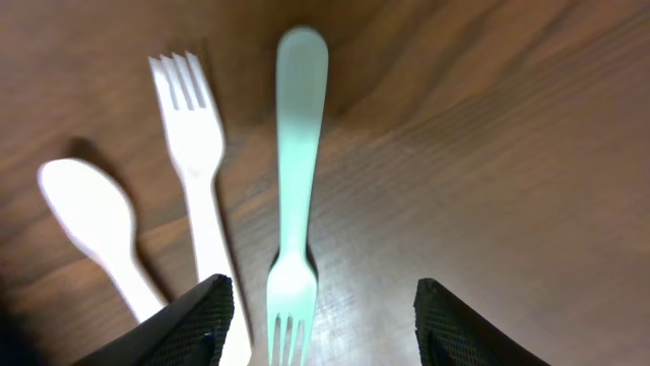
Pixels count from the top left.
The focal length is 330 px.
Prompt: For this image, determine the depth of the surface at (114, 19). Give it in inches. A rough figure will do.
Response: Somewhere near 6 in.

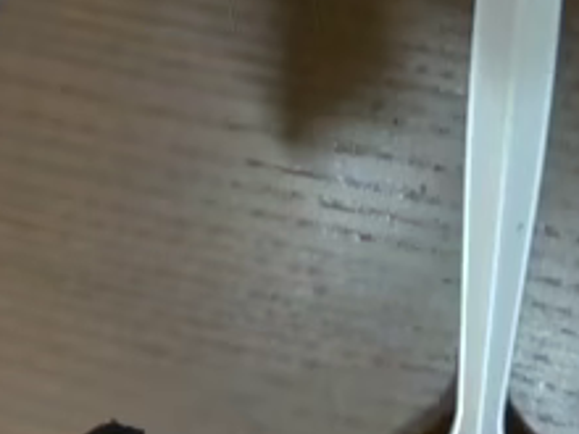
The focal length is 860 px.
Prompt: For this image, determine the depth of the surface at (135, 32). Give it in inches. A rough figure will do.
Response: Somewhere near 5 in.

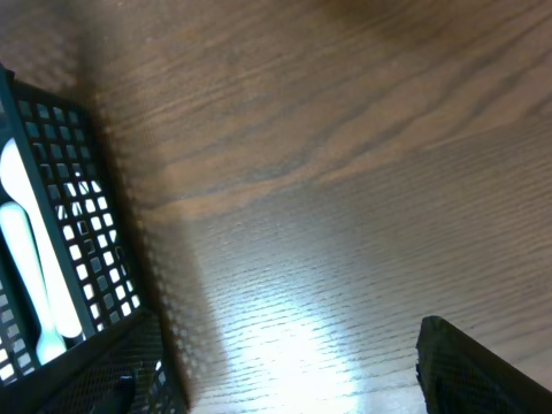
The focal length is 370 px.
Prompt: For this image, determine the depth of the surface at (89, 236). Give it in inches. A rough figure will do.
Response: Somewhere near 9 in.

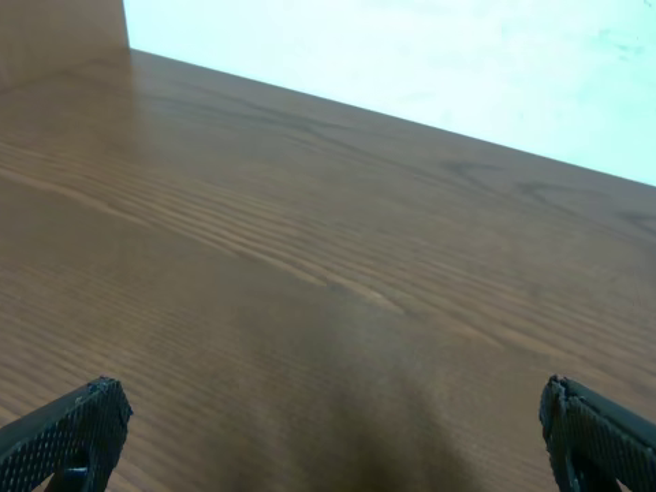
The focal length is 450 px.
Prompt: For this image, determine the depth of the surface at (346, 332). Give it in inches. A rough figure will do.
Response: Somewhere near 12 in.

